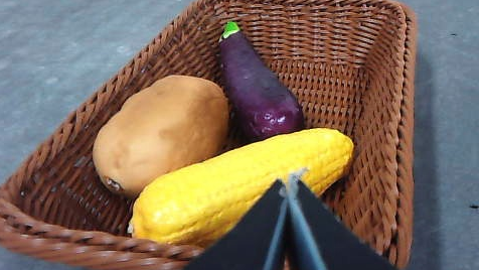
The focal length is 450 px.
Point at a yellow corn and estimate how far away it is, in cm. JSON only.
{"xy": [192, 204], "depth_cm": 21.6}
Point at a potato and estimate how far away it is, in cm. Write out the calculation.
Pixel: (170, 127)
Edges: (94, 165), (226, 97)
Size in the image = √((226 - 94)² + (165 - 97)²) = 148 px
Actual size ≈ 8.4 cm
Depth = focal length · actual size / size in the image = 450 · 8.4 / 148 = 25.5 cm
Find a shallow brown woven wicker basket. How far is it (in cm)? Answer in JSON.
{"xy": [342, 51], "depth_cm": 40.2}
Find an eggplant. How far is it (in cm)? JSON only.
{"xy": [267, 108], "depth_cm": 28.2}
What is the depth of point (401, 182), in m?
0.209
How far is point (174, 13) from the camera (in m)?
0.535
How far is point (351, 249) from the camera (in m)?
0.089
